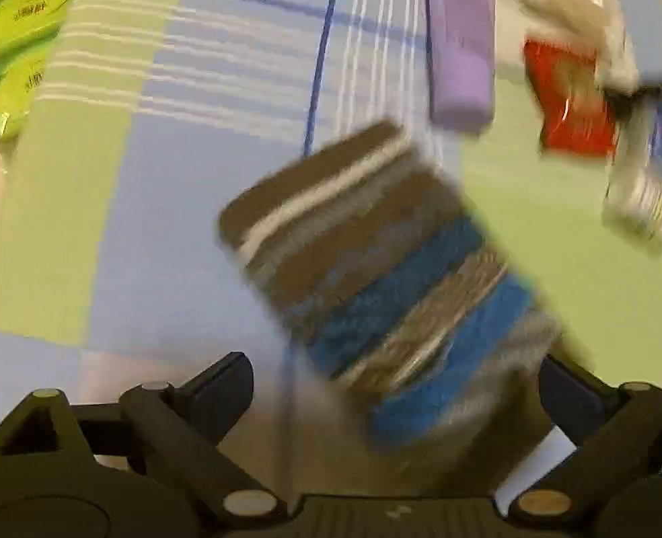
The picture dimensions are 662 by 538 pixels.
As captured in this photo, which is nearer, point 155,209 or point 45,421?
point 45,421

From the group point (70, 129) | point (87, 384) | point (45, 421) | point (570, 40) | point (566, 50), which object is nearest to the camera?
point (45, 421)

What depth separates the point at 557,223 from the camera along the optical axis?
9.10 inches

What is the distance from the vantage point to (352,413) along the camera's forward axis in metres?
0.18

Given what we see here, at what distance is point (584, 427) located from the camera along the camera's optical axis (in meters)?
0.10

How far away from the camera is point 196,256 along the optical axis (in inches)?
7.21

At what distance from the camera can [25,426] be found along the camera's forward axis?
0.265 feet

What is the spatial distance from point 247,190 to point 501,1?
0.20 m

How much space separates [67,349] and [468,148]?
19.5 centimetres

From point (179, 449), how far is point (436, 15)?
0.23 metres

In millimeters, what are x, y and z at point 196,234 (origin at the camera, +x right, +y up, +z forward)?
(-51, 13, 186)

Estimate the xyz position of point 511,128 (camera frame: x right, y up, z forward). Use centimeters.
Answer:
(9.2, 7.2, 24.0)

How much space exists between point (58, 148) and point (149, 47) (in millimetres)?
62

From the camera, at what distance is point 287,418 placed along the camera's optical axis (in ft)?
0.57

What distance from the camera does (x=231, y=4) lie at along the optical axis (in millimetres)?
217

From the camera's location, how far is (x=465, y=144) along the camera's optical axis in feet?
0.75

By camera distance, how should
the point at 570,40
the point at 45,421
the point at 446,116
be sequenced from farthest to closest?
1. the point at 570,40
2. the point at 446,116
3. the point at 45,421

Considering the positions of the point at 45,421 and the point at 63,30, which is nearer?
the point at 45,421

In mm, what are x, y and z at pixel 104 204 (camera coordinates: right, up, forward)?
(-88, 23, 179)

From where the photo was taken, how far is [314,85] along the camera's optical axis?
21.7 centimetres

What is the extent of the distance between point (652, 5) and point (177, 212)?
41.7cm

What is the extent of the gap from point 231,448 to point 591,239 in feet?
0.65
